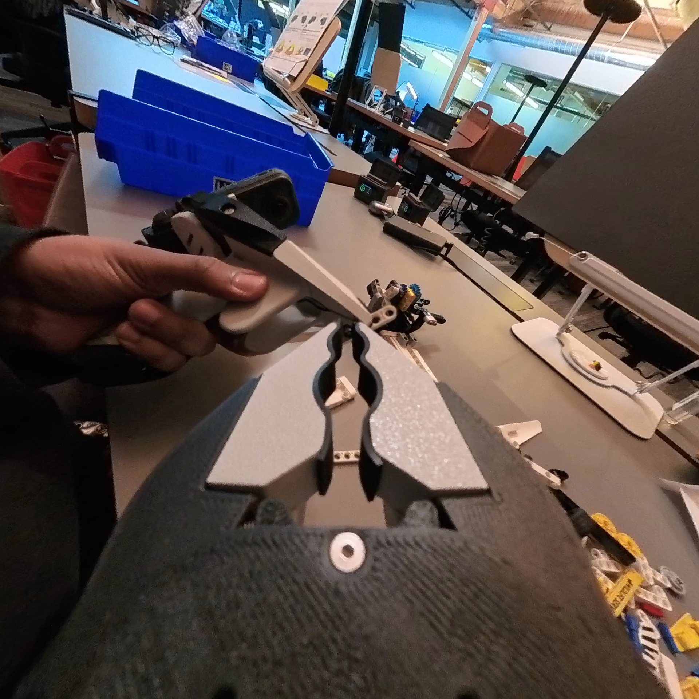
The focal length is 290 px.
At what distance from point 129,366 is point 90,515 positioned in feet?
0.257

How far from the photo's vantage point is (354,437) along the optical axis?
0.783ft

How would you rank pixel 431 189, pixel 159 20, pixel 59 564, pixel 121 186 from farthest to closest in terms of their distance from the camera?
1. pixel 159 20
2. pixel 431 189
3. pixel 121 186
4. pixel 59 564

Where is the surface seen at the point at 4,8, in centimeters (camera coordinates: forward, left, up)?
(125.5, 147.4, 146.0)

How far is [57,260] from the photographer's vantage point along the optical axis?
146 mm

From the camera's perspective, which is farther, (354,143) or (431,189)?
(354,143)

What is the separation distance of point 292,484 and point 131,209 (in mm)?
443

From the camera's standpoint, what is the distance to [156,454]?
18.2 centimetres

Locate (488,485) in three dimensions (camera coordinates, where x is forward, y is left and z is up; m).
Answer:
(0.064, -0.030, -0.030)

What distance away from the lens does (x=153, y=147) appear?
14.61 inches

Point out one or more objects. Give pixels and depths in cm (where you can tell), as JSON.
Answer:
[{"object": "small dark assembly", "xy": [406, 304], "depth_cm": 33.3}, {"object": "beam", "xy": [384, 315]}, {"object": "blue bin", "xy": [196, 151], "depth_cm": 38.5}, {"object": "grey table", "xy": [492, 340], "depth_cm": 44.2}]

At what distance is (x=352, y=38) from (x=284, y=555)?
5.986 feet

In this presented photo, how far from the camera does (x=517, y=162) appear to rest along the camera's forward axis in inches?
112.91

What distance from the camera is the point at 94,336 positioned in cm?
16.7

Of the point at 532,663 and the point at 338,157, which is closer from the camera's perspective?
the point at 532,663

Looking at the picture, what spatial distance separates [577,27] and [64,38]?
7.388 meters

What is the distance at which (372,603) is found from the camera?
0.044m

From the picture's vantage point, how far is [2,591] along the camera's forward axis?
11.4 centimetres
